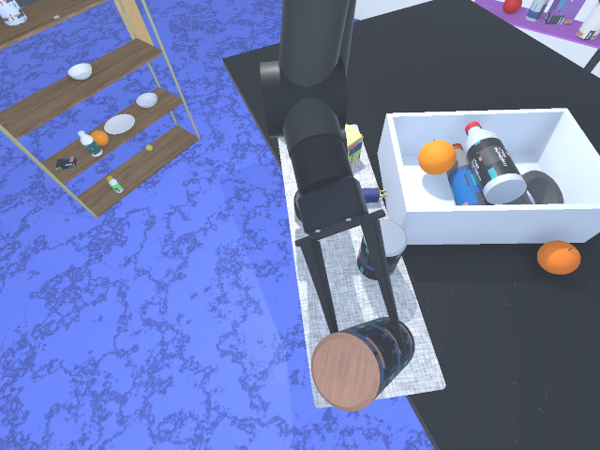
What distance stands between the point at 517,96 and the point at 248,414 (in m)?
1.48

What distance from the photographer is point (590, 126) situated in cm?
80.8

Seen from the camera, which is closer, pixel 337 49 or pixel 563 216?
pixel 337 49

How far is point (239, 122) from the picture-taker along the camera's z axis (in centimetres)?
230.2

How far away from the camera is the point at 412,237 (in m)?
0.62

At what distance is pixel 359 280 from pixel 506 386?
11.17 inches

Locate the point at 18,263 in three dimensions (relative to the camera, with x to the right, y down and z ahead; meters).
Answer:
(-1.561, 0.216, 1.751)

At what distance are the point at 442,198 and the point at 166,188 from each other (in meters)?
1.75

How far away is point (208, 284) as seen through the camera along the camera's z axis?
163.7 cm

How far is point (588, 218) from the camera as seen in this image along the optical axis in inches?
22.11

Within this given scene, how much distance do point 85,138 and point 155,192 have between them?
47.1 cm

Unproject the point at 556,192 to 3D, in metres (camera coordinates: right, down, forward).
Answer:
(0.513, -0.065, 0.632)

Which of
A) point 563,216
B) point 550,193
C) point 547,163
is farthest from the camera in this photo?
point 547,163

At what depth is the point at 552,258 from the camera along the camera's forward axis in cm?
57.0

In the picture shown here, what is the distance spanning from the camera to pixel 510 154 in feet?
2.51

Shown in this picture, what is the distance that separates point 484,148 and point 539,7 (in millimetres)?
1114

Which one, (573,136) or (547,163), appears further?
(547,163)

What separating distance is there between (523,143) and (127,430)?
1.71m

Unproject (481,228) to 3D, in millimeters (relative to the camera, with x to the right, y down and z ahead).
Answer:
(340, 6, 591)

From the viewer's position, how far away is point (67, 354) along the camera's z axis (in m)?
1.48

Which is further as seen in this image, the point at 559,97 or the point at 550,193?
the point at 559,97

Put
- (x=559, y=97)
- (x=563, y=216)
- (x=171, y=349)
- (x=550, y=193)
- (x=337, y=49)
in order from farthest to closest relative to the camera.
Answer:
(x=171, y=349) → (x=559, y=97) → (x=550, y=193) → (x=563, y=216) → (x=337, y=49)

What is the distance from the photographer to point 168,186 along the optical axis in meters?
2.01
